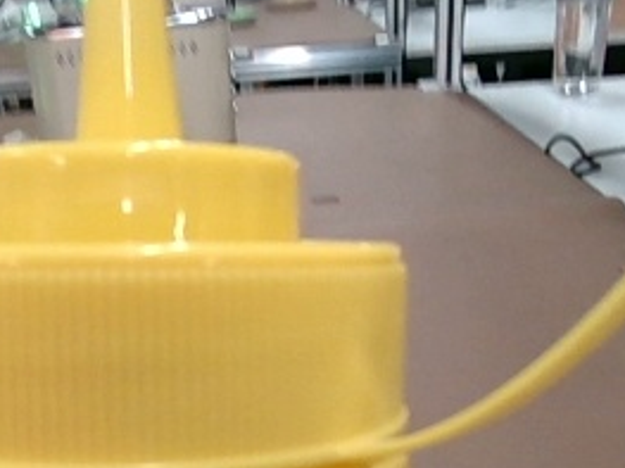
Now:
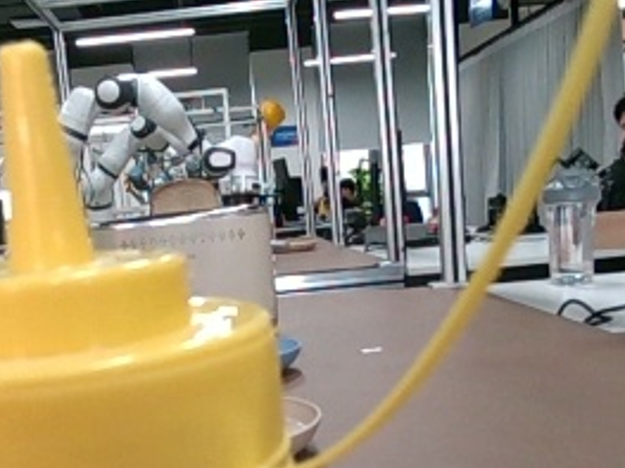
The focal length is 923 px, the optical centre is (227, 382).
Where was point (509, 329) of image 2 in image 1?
[487, 175]
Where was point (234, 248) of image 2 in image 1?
[184, 64]
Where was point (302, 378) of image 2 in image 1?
hidden
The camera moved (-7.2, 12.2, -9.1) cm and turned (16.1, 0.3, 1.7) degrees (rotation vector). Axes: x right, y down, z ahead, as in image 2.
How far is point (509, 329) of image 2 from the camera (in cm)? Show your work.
Same point in image 1: (487, 175)
Lens distortion: small
Corrected for the turn = (487, 175) rotated by (-16.1, -0.3, -1.7) degrees = (473, 431)
Shift in y = 431 − 329 = 102 px
Pixels from centre = 431 − 382 = 49 px
Depth = (focal length × move down − pixels from centre × move ahead) / shift = (923 × 12.2 − 49 × (-9.1)) / 102 = (11260.6 − (-445.9)) / 102 = 11706.5 / 102 = 114.8 cm
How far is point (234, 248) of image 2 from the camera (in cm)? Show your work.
Same point in image 1: (184, 64)
Lens distortion: small
Corrected for the turn = (184, 64) rotated by (-16.1, -0.3, -1.7) degrees = (176, 336)
Shift in y = 336 − 248 = 88 px
Pixels from centre = 336 − 382 = -46 px
Depth = (focal length × move down − pixels from centre × move ahead) / shift = (923 × 12.2 − (-46) × (-9.1)) / 88 = (11260.6 − 418.6) / 88 = 10842 / 88 = 123.2 cm
